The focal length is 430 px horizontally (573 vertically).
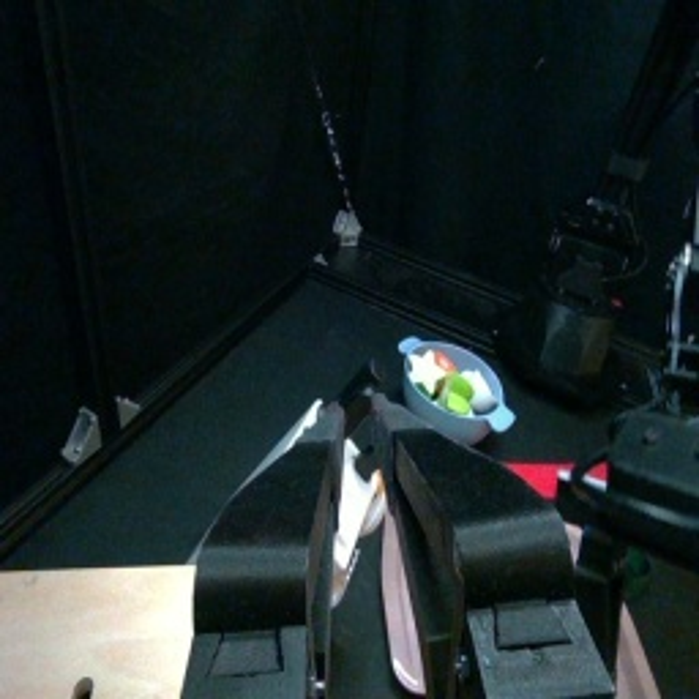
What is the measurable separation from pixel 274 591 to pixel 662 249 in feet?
3.19

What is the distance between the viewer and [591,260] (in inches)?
24.43

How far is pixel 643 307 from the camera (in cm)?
84.3

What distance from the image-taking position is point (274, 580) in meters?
0.06

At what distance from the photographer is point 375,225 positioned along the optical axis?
1.00m

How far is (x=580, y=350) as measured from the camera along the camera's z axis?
2.102ft

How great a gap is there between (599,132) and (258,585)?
0.93 metres

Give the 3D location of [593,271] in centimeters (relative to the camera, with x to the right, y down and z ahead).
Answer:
(35.4, -8.9, 62.0)

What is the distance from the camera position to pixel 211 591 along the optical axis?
2.33 inches

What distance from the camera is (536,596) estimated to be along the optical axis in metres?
0.06

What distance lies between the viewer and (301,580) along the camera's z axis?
59 millimetres

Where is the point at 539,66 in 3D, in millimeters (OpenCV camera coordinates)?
(350, -399, 789)

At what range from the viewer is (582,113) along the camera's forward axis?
789 mm

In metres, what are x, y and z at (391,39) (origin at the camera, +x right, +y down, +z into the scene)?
(0.082, -0.474, 0.857)
